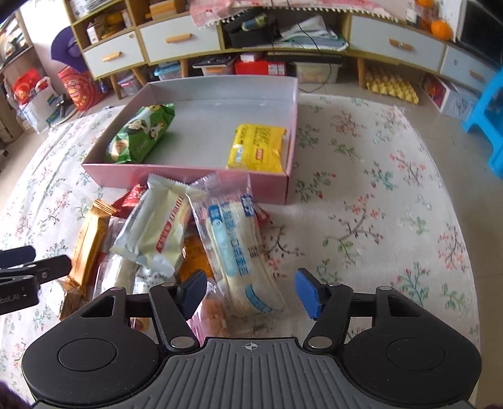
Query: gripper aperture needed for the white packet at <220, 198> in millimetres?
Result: ~40 millimetres
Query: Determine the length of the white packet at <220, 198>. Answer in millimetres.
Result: ~110 millimetres
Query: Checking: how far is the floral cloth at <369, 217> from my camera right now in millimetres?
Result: ~210 millimetres
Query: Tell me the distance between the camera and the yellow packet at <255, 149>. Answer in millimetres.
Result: ~238 millimetres
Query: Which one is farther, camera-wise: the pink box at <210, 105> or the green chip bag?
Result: the pink box
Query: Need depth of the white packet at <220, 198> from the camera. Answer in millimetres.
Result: ~171 millimetres
